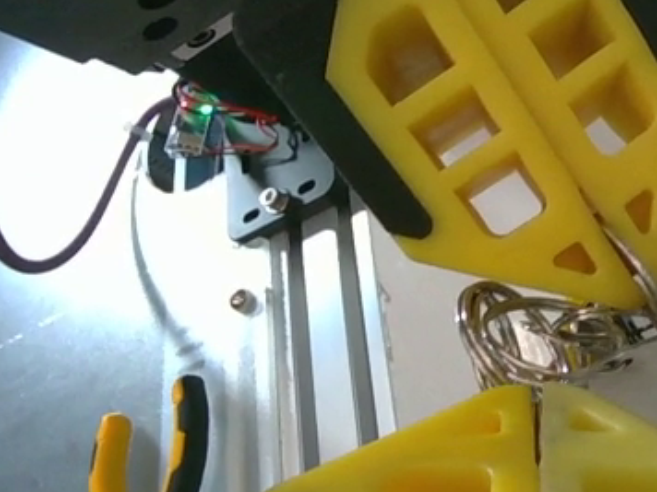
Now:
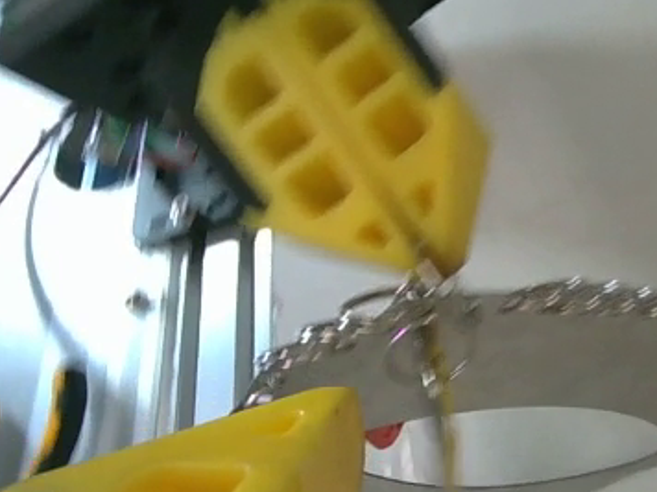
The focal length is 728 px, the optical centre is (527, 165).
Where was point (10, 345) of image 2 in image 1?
[131, 355]
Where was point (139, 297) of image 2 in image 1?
[243, 296]
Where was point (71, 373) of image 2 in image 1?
[187, 381]
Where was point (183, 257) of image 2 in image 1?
[282, 250]
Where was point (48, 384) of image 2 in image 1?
[169, 394]
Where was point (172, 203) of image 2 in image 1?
[262, 193]
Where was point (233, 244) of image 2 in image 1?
[331, 234]
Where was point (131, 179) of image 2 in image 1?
[220, 173]
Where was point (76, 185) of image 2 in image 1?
[169, 186]
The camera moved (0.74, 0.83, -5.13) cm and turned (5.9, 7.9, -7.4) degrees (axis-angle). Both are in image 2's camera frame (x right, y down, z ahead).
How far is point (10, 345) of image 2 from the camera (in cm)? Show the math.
Same point in image 1: (131, 355)
Lens distortion: too large to triangulate
Estimated depth ≈ 37.7 cm
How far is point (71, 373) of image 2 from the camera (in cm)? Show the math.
Same point in image 1: (187, 381)
Lens distortion: too large to triangulate
Estimated depth ≈ 33.5 cm
